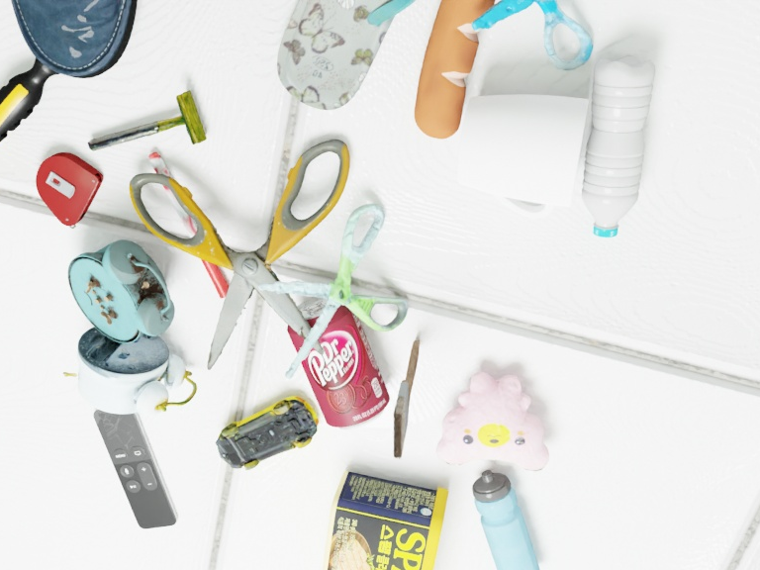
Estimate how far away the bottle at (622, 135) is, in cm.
70.7
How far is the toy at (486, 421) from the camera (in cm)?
82.3
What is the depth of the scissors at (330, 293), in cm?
75.5
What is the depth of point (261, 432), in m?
0.864
